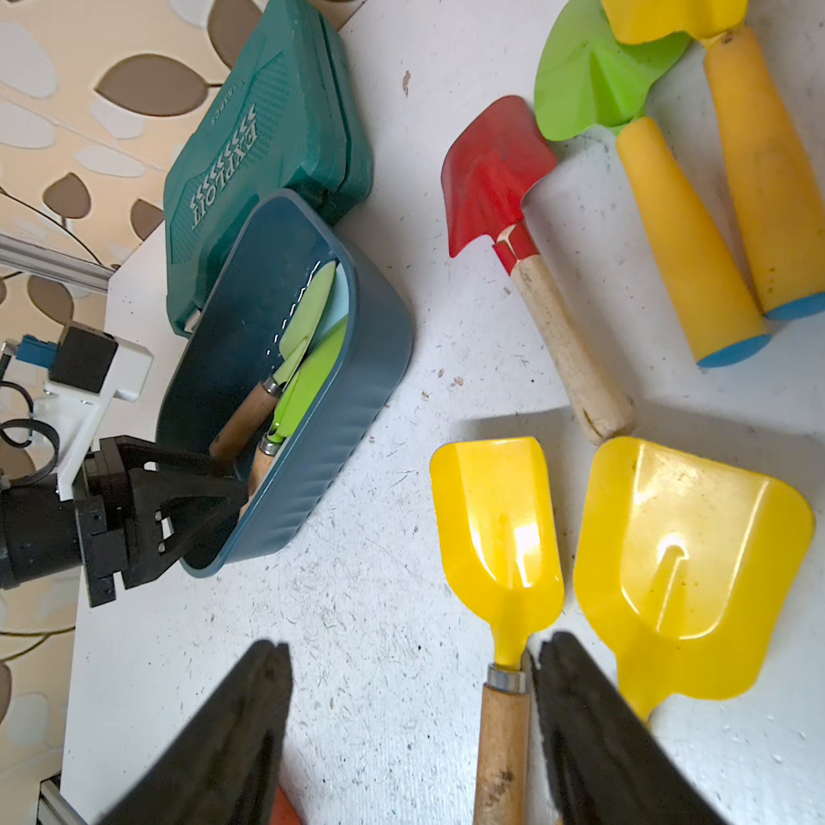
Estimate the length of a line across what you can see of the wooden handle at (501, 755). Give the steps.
Real size ~ 2.2 cm
Endpoints: (477, 754), (527, 758)
Size in the image = sqrt((527 - 477)**2 + (758 - 754)**2) = 50 px
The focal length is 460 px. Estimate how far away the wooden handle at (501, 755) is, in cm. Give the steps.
Depth = focal length * real size / size in the image = 460 * 2.2 / 50 = 20.2 cm
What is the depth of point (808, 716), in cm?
15.8
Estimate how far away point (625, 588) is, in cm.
19.5
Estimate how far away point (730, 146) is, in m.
0.175
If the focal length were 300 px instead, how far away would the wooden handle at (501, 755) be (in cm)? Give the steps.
Depth = focal length * real size / size in the image = 300 * 2.2 / 50 = 13.2 cm
